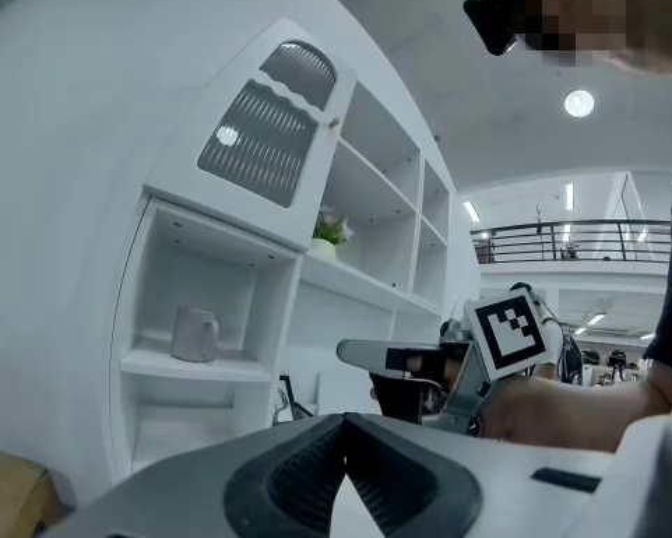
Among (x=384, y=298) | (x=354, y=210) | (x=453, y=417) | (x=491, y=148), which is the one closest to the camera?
(x=453, y=417)

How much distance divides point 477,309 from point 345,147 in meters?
0.54

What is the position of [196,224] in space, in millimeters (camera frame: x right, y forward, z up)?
(-229, 316, 81)

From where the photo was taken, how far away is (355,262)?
2.782ft

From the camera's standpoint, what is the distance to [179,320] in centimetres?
31.6

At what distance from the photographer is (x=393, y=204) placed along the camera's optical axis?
2.418ft

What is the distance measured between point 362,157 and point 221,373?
622 millimetres

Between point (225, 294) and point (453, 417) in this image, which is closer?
point (453, 417)

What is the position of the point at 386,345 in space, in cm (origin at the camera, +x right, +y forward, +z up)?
(4.6, 17.7, -6.8)

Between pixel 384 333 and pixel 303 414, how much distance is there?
0.55 m

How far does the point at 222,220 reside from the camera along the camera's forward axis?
1.079 feet

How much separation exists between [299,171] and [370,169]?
26.6 centimetres

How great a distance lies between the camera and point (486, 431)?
4.89 inches

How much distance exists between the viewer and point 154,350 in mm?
308

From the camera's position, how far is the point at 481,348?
13.3cm

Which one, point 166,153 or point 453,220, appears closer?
point 166,153

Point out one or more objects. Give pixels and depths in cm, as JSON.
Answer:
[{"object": "cup", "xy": [193, 334], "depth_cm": 31.2}]

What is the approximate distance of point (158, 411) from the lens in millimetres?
359
